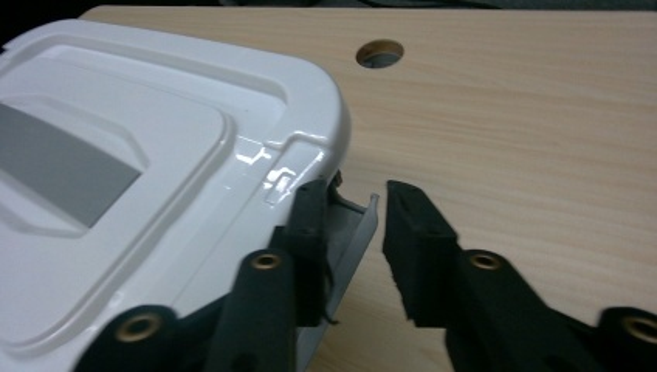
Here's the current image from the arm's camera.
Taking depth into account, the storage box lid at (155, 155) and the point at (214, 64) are 0.062 m apart.
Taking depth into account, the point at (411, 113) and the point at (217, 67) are 0.167 m apart.
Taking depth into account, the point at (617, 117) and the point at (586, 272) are 0.132 m apart.
